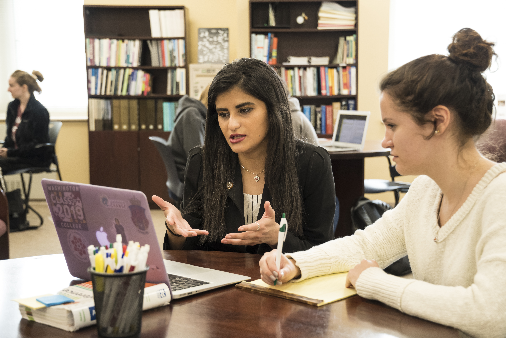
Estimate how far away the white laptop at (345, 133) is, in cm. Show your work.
Endpoints: (320, 142), (364, 142)
Real span ≈ 30.4 cm
Span in the image = 364 − 320 = 44 px
Focal length ≈ 450 px
Distance from the camera = focal length × real span / span in the image = 450 × 30.4 / 44 = 310.9 cm
